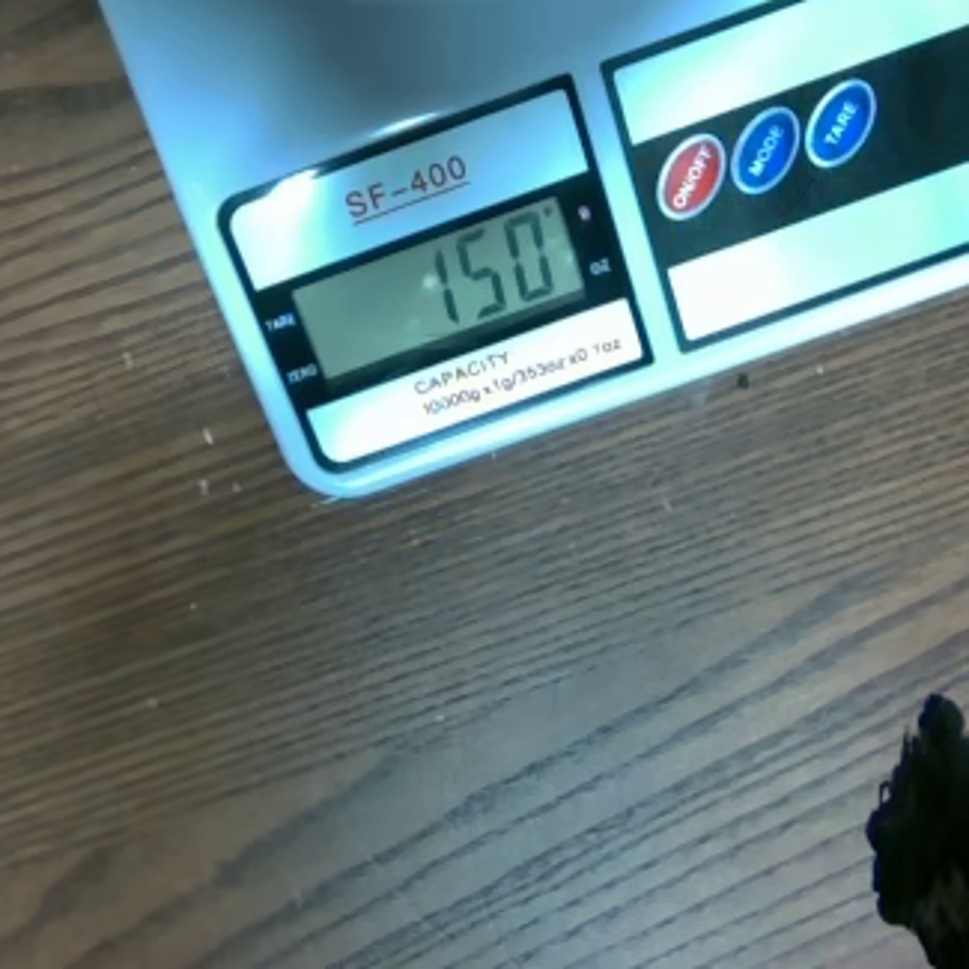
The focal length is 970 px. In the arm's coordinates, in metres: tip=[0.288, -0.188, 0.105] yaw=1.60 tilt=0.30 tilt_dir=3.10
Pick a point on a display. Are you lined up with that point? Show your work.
Display: at (487, 272)
Going straight down, the gripper lands at: (433, 508)
Offset right in the image ≈ 0.010 m
Offset up in the image ≈ 0.050 m
Image right, in the arm's axes = (cos(yaw), sin(yaw)) = (cos(1.60), sin(1.60)) = (-0.029, 1.000)
Image up, in the arm's axes = (-sin(yaw), cos(yaw)) = (-1.000, -0.029)
Move = offset right × image right + offset up × image up = 0.010 × (-0.029, 1.000) + 0.050 × (-1.000, -0.029) = (-0.050, 0.009) m
New position = tip + move = (0.288, -0.188) + (-0.050, 0.009) = (0.238, -0.179) m
Distance to move = √((-0.050)² + 0.009²) = 0.051 m
Lined up (within 0.02 m)? 0.051 ≥ 0.02, so no
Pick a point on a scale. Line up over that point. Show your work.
Scale: at (559, 180)
Going straight down, the gripper lands at: (433, 508)
Offset right in the image ≈ 0.023 m
Offset up in the image ≈ 0.067 m
Image right, in the arm's axes = (cos(yaw), sin(yaw)) = (cos(1.60), sin(1.60)) = (-0.029, 1.000)
Image up, in the arm's axes = (-sin(yaw), cos(yaw)) = (-1.000, -0.029)
Move = offset right × image right + offset up × image up = 0.023 × (-0.029, 1.000) + 0.067 × (-1.000, -0.029) = (-0.068, 0.021) m
New position = tip + move = (0.288, -0.188) + (-0.068, 0.021) = (0.220, -0.167) m
Distance to move = √((-0.068)² + 0.021²) = 0.071 m
Already lined up (within 0.02 m)? 0.071 ≥ 0.02, so no
